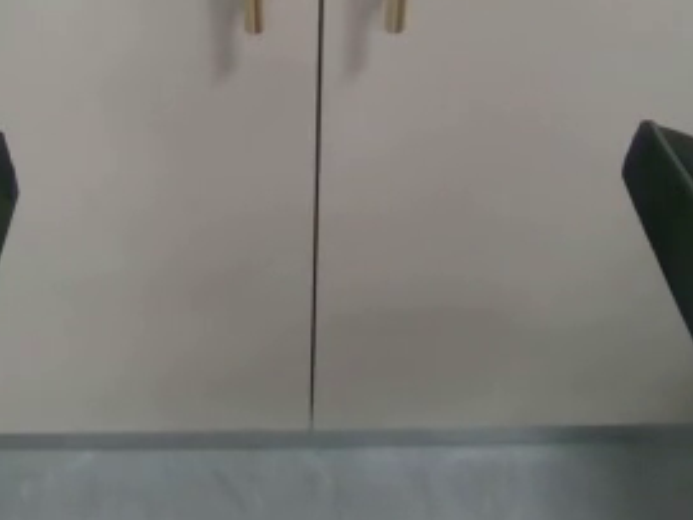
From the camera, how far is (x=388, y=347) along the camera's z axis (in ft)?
2.395

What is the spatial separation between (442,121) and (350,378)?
0.964 ft

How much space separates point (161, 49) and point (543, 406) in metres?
0.505

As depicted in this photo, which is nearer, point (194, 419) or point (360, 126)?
point (360, 126)

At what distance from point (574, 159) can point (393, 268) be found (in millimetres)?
160

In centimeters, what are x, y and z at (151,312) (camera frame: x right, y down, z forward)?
(-16.0, 4.2, 67.5)

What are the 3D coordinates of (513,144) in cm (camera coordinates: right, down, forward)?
(11.1, -7.9, 57.1)

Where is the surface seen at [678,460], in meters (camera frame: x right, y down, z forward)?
(0.353, 0.212, 0.949)

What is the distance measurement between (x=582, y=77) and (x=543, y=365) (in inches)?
12.15

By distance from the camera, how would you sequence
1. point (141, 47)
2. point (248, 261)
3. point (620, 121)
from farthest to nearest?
point (248, 261) → point (620, 121) → point (141, 47)

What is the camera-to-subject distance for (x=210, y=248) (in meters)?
0.627

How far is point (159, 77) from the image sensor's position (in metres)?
0.510

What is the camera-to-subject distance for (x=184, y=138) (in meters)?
0.548

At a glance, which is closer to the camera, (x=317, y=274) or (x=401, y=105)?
(x=401, y=105)

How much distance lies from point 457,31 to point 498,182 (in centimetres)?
13.1

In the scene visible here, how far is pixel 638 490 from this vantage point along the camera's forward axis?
0.924 m

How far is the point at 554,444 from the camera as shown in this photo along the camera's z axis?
37.34 inches

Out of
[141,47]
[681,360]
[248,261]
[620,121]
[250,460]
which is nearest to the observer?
[141,47]

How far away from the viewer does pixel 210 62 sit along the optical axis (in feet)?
1.657

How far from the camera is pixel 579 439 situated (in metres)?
0.951

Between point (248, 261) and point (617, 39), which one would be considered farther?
point (248, 261)

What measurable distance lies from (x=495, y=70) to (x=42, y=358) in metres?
0.451

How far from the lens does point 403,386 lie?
2.548 feet
